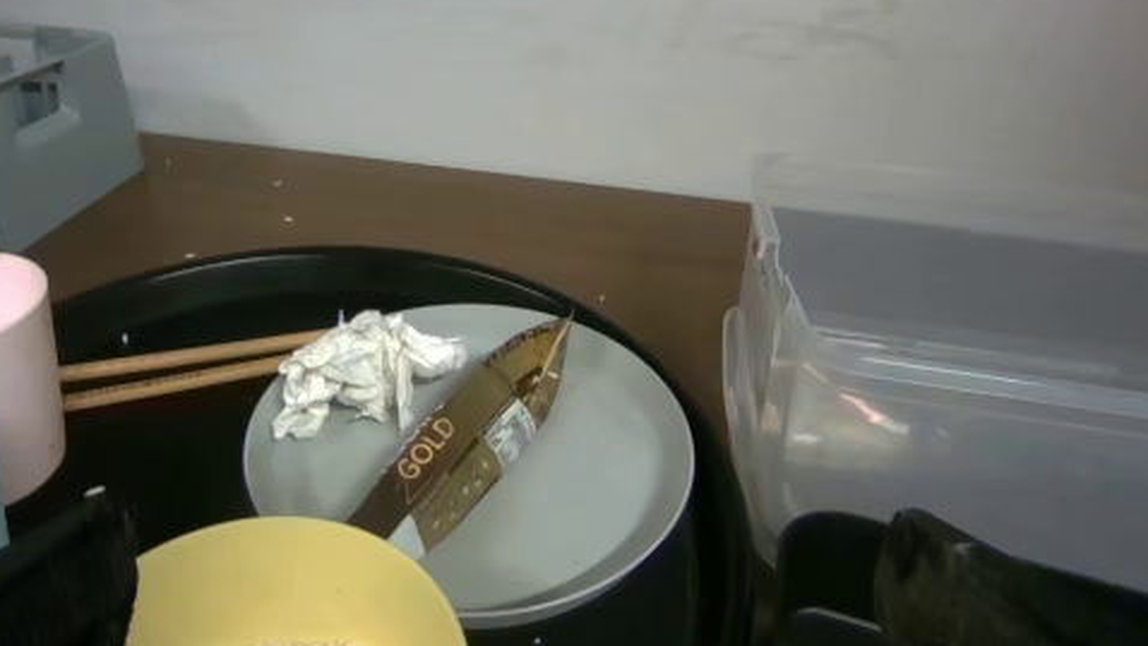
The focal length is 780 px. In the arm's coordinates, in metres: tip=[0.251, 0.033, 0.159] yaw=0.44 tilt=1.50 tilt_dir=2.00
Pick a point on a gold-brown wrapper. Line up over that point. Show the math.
Gold-brown wrapper: pixel (471, 440)
Where the gripper would land: below the picture
Error right in the picture: about -0.008 m
Error up in the picture: about 0.186 m
Picture right, in the arm's axes = (cos(yaw), sin(yaw)) = (cos(0.44), sin(0.44)) = (0.905, 0.426)
Picture up, in the arm's axes = (-sin(yaw), cos(yaw)) = (-0.426, 0.905)
Move = error right * picture right + error up * picture up = -0.008 * (0.905, 0.426) + 0.186 * (-0.426, 0.905) = (-0.086, 0.165) m
New position = tip + move = (0.251, 0.033) + (-0.086, 0.165) = (0.165, 0.198) m
Length of the move = sqrt((-0.086)^2 + 0.165^2) = 0.186 m
Lined up before moving (within 0.02 m)? 0.186 >= 0.02, so no
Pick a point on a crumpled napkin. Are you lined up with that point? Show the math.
Crumpled napkin: pixel (368, 371)
Where the gripper would land: below the picture
Error right in the picture: about -0.059 m
Error up in the picture: about 0.241 m
Picture right, in the arm's axes = (cos(yaw), sin(yaw)) = (cos(0.44), sin(0.44)) = (0.905, 0.426)
Picture up, in the arm's axes = (-sin(yaw), cos(yaw)) = (-0.426, 0.905)
Move = error right * picture right + error up * picture up = -0.059 * (0.905, 0.426) + 0.241 * (-0.426, 0.905) = (-0.156, 0.193) m
New position = tip + move = (0.251, 0.033) + (-0.156, 0.193) = (0.095, 0.226) m
Length of the move = sqrt((-0.156)^2 + 0.193^2) = 0.248 m
Lined up (within 0.02 m)? 0.248 >= 0.02, so no
